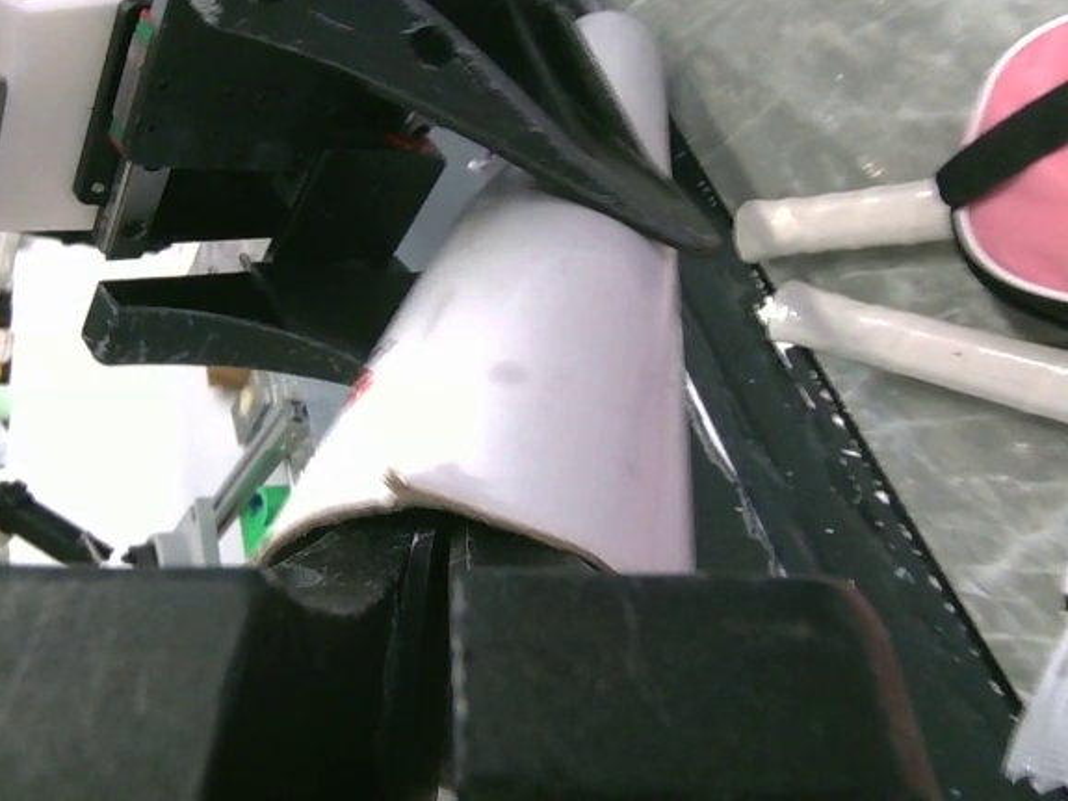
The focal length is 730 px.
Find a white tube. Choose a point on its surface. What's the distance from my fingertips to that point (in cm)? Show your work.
Where the fingertips would meet: at (462, 442), depth ≈ 14.9 cm
White tube: at (1007, 372), depth ≈ 26.6 cm
Forward = object depth - fingertip depth = 26.6 - 14.9 = 11.7 cm
Right of the fingertips ≈ 19.7 cm
Down from the fingertips ≈ -1.1 cm
Distance = √(forward² + right² + down²) = √(11.7² + 19.7² + (-1.1)²) = 22.9 cm
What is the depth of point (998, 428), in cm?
28.6
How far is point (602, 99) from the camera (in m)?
0.181
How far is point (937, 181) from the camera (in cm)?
26.7
